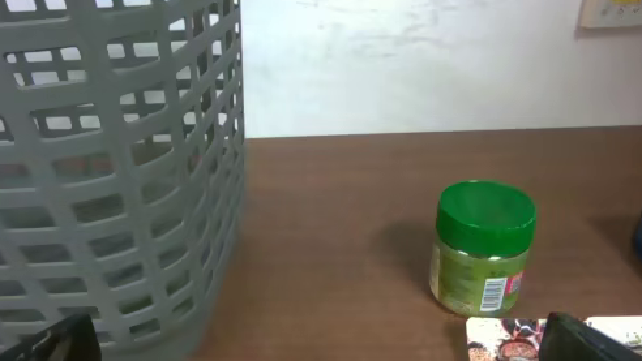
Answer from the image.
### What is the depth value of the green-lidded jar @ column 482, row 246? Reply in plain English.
About 27.5 cm.

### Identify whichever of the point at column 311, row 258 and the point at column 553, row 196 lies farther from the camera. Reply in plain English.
The point at column 553, row 196.

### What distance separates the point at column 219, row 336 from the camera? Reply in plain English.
It's 30.5 cm away.

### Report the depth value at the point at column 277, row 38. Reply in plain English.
Somewhere near 55.6 cm.

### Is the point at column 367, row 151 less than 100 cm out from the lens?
yes

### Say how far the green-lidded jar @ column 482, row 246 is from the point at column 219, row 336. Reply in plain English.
Best guess: 19.3 cm.

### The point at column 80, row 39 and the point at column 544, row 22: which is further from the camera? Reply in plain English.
The point at column 544, row 22 is further.

